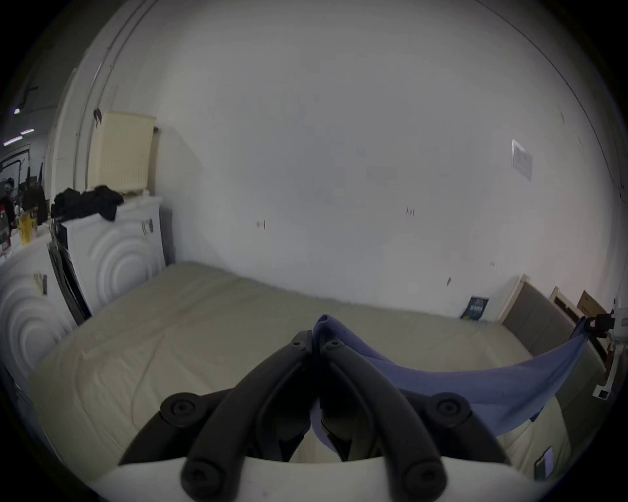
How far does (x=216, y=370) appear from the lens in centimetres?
38.4

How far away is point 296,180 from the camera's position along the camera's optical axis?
0.75 metres

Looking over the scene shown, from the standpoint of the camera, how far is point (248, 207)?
2.692ft

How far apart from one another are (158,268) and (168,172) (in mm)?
565

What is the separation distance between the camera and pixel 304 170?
2.398 ft

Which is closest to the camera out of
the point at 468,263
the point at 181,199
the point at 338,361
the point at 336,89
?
the point at 338,361

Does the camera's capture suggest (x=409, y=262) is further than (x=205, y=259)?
No

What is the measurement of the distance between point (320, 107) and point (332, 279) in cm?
78.3

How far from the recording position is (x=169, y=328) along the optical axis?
449 millimetres

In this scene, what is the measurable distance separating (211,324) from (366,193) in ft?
2.51

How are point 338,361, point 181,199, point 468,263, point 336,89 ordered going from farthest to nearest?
point 181,199, point 468,263, point 336,89, point 338,361

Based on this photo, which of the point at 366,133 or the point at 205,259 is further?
the point at 205,259

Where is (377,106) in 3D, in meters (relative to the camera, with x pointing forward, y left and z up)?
(0.592, -0.262, 0.605)

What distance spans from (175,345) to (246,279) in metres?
0.47

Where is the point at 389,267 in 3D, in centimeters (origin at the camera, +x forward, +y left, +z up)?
(81.3, -34.6, -7.1)

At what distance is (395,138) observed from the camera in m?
0.63

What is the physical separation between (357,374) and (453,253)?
942 millimetres

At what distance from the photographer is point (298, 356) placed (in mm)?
81

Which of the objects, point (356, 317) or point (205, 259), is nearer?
point (356, 317)

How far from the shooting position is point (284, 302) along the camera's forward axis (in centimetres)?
74.4

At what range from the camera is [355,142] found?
0.66 m

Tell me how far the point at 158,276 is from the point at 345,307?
877 mm

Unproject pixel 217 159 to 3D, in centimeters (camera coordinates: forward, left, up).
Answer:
(76.3, 47.6, 45.1)
